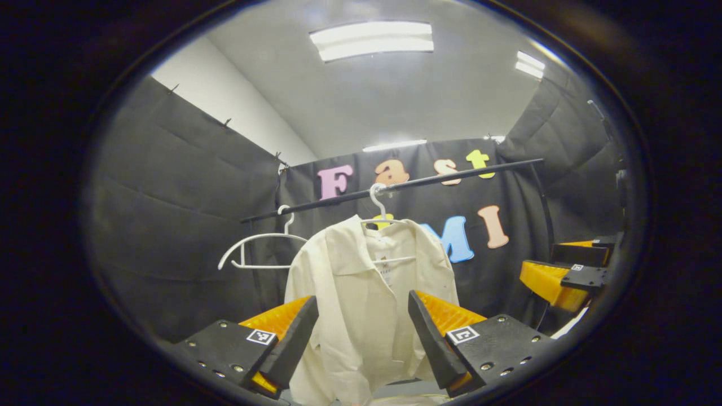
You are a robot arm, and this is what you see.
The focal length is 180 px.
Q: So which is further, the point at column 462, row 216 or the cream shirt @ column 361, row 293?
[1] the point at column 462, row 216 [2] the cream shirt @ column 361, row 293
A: [1]
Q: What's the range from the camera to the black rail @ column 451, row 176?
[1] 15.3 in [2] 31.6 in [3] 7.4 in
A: [1]
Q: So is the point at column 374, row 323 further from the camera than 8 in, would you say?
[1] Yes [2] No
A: [1]
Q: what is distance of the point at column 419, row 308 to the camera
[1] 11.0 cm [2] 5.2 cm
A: [1]
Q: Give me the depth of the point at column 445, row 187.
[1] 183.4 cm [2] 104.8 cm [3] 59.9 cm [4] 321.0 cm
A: [2]
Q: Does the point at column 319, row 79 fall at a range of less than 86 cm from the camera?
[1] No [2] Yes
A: [1]
